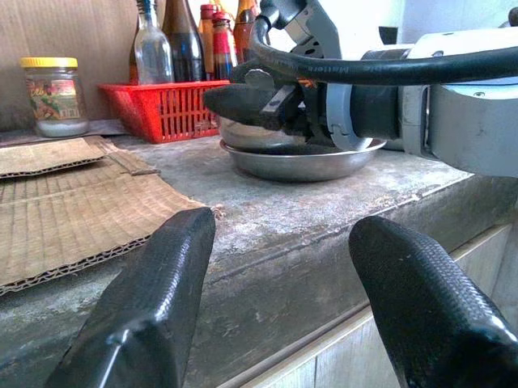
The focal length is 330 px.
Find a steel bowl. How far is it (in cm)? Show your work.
Pixel: (285, 165)
Edges: (234, 161), (370, 160)
Span in the image = √((370 − 234)² + (161 − 160)²) = 136 px
Actual span ≈ 12.5 cm
Distance from the camera = focal length × actual span / span in the image = 330 × 12.5 / 136 = 30.3 cm
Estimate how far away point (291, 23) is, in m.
0.194
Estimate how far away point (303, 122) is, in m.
0.196
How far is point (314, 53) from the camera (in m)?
0.201
